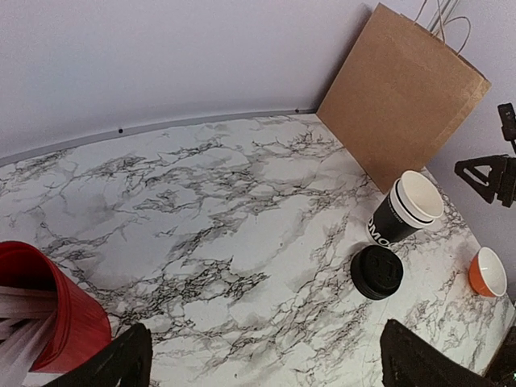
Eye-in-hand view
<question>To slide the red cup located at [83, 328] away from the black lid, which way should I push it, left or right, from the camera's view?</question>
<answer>left</answer>
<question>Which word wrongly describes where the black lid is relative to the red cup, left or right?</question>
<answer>left</answer>
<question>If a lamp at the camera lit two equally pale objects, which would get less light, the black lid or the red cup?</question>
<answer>the black lid</answer>
